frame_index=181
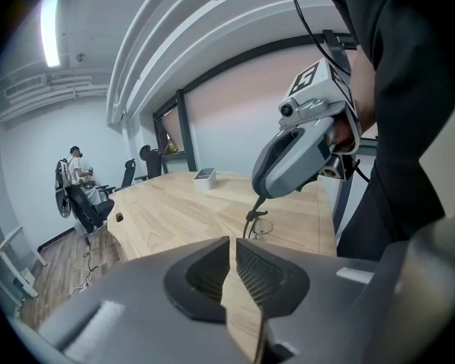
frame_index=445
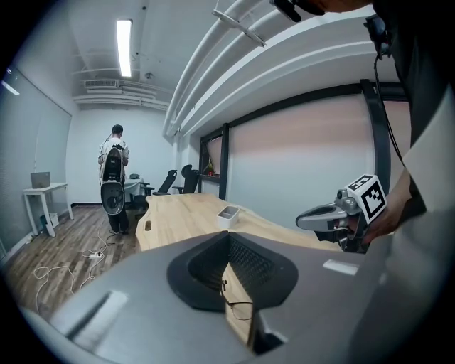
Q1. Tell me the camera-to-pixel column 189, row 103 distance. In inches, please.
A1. 52.5 inches

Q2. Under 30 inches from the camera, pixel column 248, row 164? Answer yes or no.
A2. no

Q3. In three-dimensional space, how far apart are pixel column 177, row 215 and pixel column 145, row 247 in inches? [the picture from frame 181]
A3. 5.9 inches

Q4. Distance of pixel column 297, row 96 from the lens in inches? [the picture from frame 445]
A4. 30.0 inches

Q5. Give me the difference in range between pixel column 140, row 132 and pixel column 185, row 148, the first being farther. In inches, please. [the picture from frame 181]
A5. 9.2 inches

